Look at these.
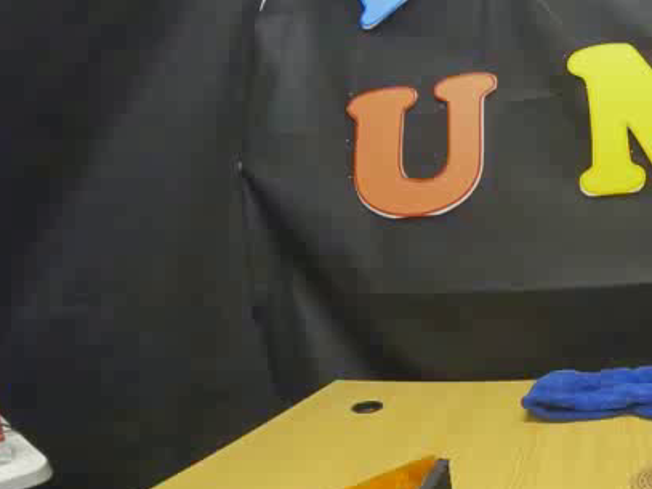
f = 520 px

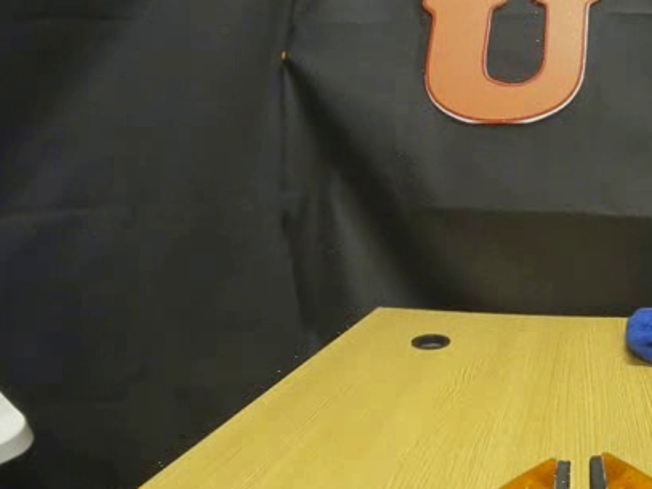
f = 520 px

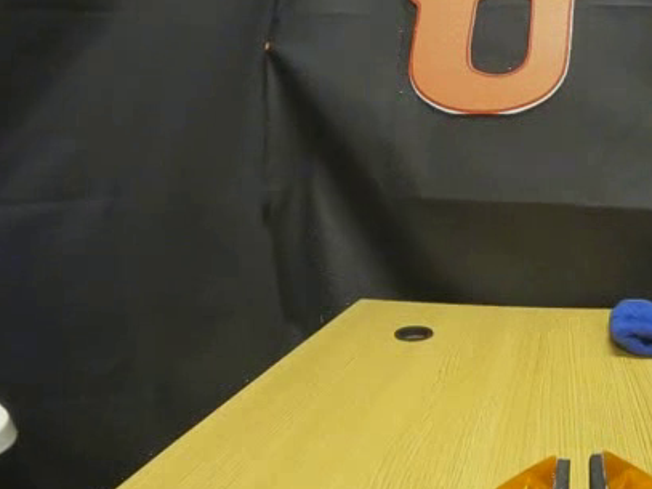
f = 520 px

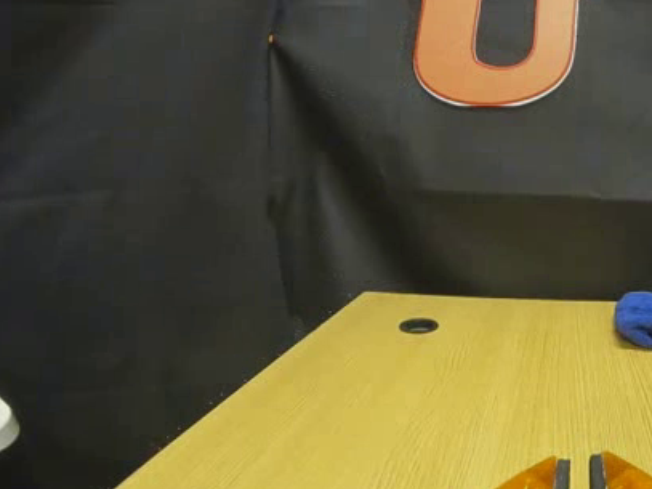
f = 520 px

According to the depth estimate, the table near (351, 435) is 16.7 inches from the camera.
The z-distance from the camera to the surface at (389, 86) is 32.4 inches.
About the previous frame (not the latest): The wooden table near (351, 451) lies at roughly 16.1 inches from the camera.
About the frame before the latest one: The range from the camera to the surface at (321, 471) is 14.9 inches.
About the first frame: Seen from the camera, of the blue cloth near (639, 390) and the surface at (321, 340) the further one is the surface at (321, 340).
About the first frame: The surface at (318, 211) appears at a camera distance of 40.7 inches.
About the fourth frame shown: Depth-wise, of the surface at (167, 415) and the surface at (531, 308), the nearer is the surface at (531, 308).
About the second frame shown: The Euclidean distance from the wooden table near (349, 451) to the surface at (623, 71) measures 27.1 inches.
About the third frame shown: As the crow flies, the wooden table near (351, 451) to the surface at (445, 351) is 9.8 inches.
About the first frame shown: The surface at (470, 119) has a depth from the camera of 34.4 inches.
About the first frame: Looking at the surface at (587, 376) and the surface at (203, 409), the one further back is the surface at (203, 409).
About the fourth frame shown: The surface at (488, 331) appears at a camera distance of 25.2 inches.
